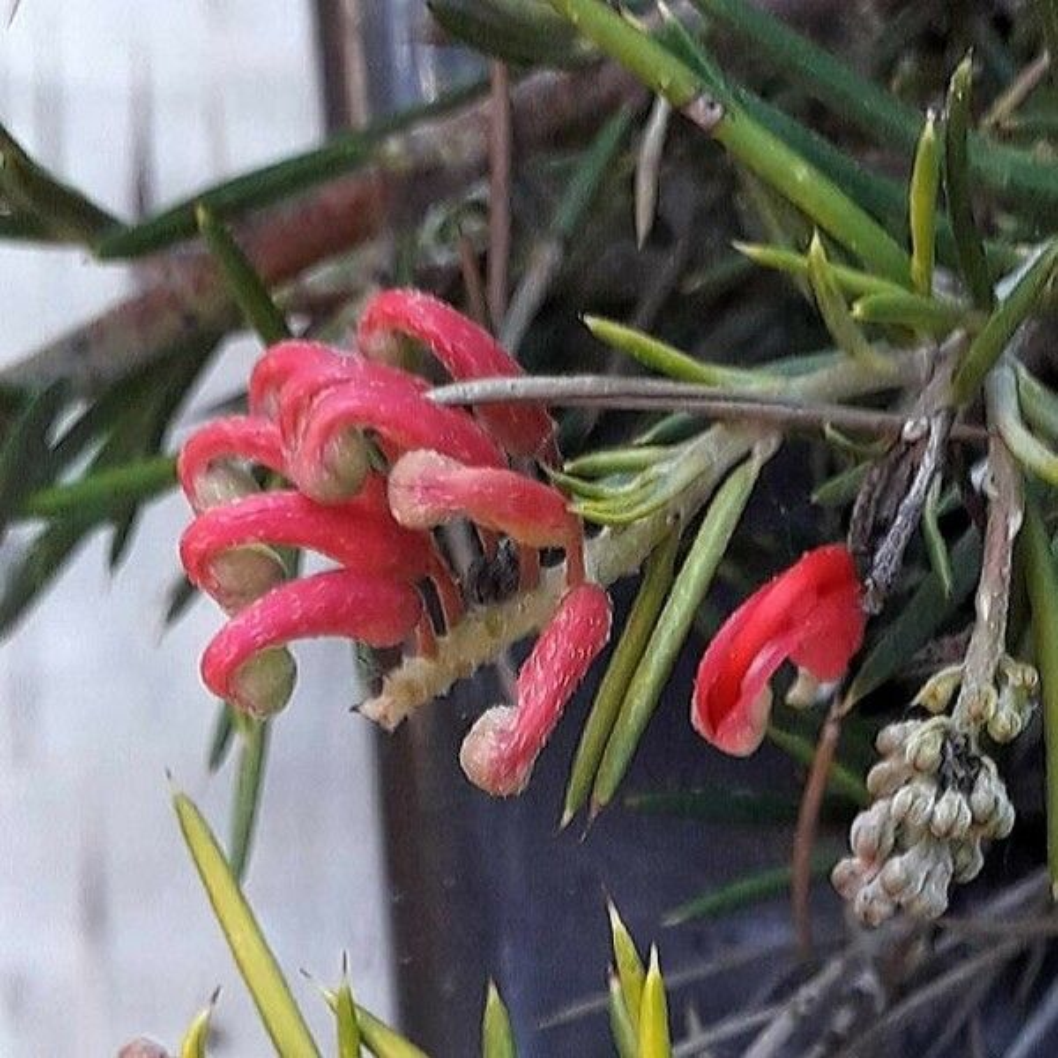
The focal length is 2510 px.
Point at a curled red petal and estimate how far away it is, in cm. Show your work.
Position in the image: (309, 531)
Edges: (180, 540), (427, 536)
Apparent size = √((427 − 180)² + (540 − 536)²) = 247 px
Real size ≈ 1.1 cm
Depth = focal length × real size / apparent size = 2510 × 1.1 / 247 = 11.2 cm
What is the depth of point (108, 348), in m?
0.174
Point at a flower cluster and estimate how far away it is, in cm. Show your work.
Position in the image: (383, 521)
Edges: (253, 372), (559, 715)
Apparent size = √((559 − 253)² + (715 − 372)²) = 460 px
Real size ≈ 2.1 cm
Depth = focal length × real size / apparent size = 2510 × 2.1 / 460 = 11.5 cm
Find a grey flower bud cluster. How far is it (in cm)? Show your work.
Position in the image: (923, 819)
Edges: (877, 924), (958, 681)
Apparent size = √((958 − 877)² + (924 − 681)²) = 256 px
Real size ≈ 1.1 cm
Depth = focal length × real size / apparent size = 2510 × 1.1 / 256 = 10.8 cm
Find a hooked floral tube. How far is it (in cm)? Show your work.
Position in the image: (304, 619)
Edges: (203, 678), (409, 586)
Apparent size = √((409 − 203)² + (678 − 586)²) = 226 px
Real size ≈ 1.0 cm
Depth = focal length × real size / apparent size = 2510 × 1.0 / 226 = 11.1 cm
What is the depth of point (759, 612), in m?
0.114
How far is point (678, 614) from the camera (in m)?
0.124
